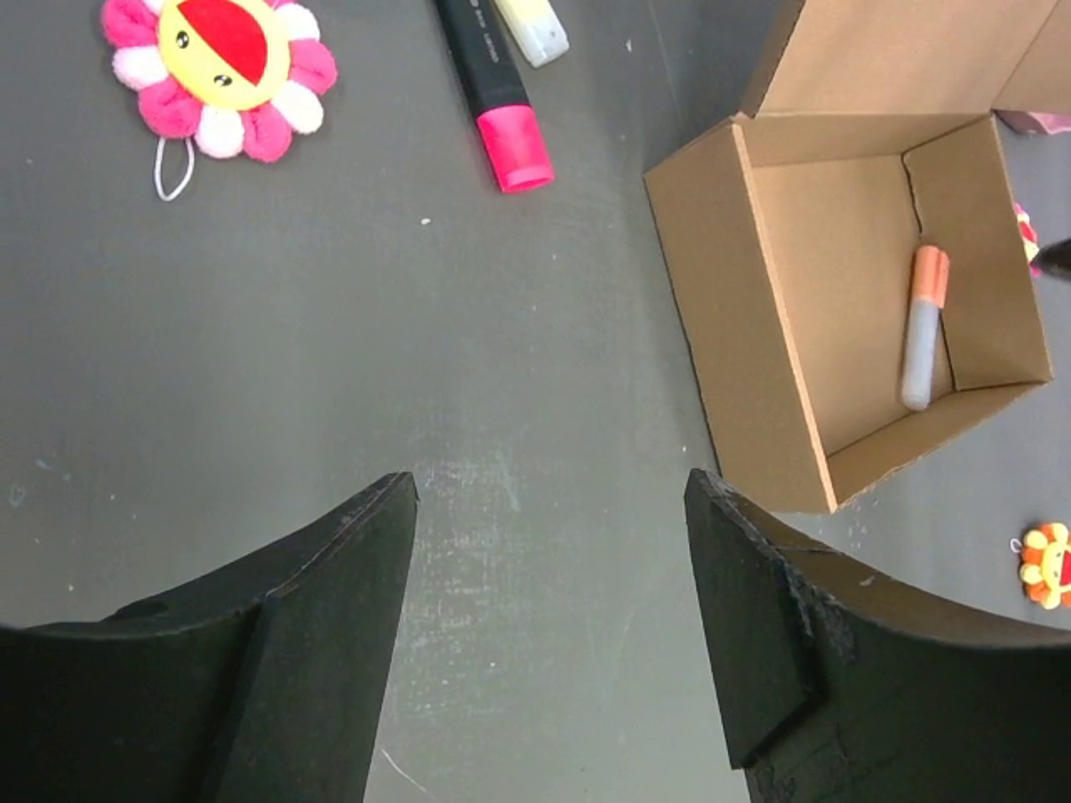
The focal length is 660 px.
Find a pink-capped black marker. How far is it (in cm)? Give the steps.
Pixel: (494, 92)
Endpoints: (468, 101), (521, 81)
Size in pixels = √((521 - 468)² + (101 - 81)²) = 57 px
True size ≈ 2.5 cm
Distance = focal length · true size / size in pixels = 660 · 2.5 / 57 = 28.9 cm
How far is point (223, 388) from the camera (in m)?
0.222
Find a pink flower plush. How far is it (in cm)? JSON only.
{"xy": [221, 69], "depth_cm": 21.5}
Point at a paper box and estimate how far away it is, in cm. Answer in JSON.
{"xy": [767, 335], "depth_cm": 29.5}
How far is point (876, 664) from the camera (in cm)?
6.2
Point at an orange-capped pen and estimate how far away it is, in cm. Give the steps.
Pixel: (922, 327)
Endpoints: (915, 410), (933, 244)
Size in pixels = √((933 - 915)² + (410 - 244)²) = 167 px
True size ≈ 11.9 cm
Distance = focal length · true size / size in pixels = 660 · 11.9 / 167 = 47.0 cm
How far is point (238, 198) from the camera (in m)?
0.230
